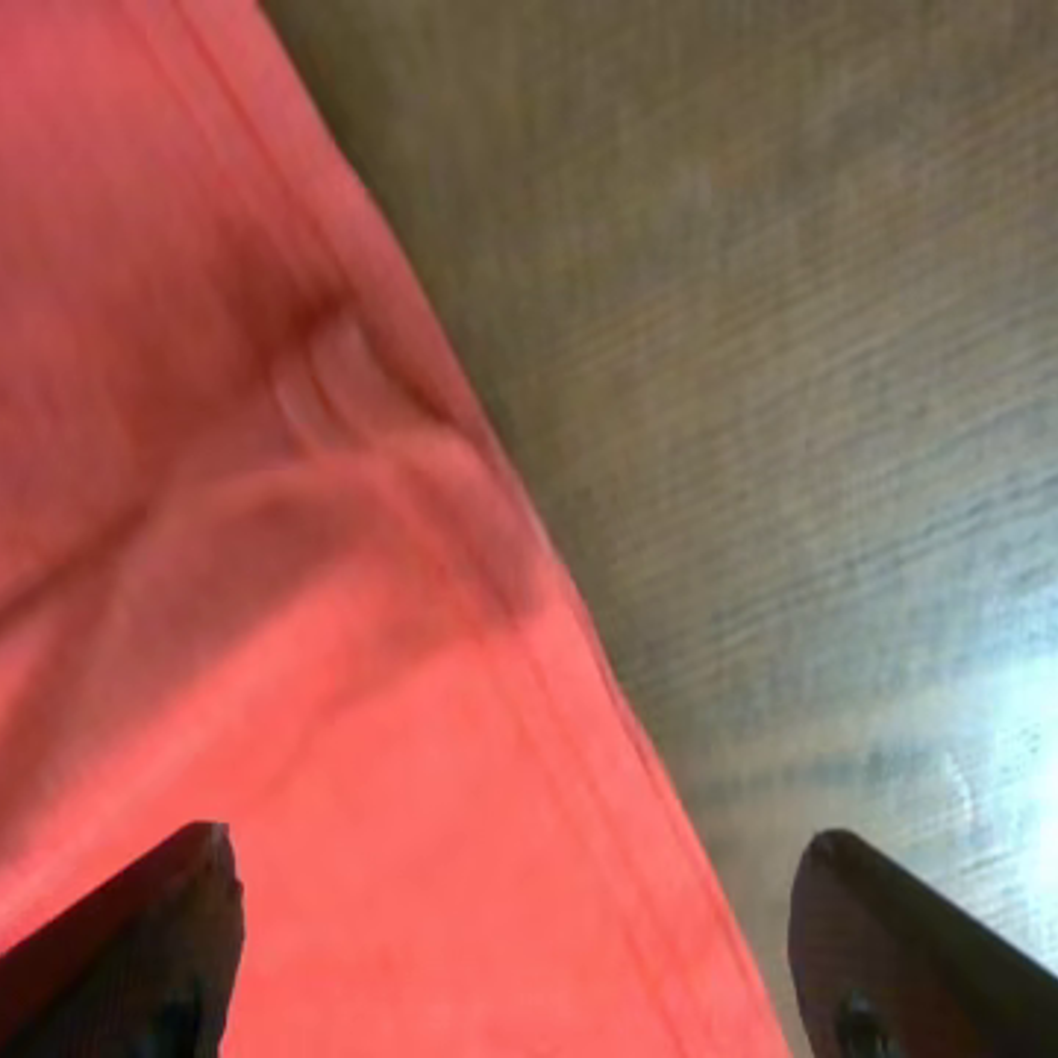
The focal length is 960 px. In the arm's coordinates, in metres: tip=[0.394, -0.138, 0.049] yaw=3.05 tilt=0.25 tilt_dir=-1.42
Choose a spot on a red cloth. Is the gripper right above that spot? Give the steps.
Red cloth: at (69, 562)
Going straight down, the gripper lands at: (538, 674)
Offset right in the image ≈ -0.079 m
Offset up in the image ≈ 0.016 m
Image right, in the arm's axes = (cos(yaw), sin(yaw)) = (cos(3.05), sin(3.05)) = (-0.996, 0.091)
Image up, in the arm's axes = (-sin(yaw), cos(yaw)) = (-0.091, -0.996)
Move = offset right × image right + offset up × image up = -0.079 × (-0.996, 0.091) + 0.016 × (-0.091, -0.996) = (0.077, -0.023) m
New position = tip + move = (0.394, -0.138) + (0.077, -0.023) = (0.471, -0.161) m
Length of the move = √(0.077² + (-0.023)²) = 0.080 m
Lined up (within 0.02 m)? 0.080 ≥ 0.02, so no
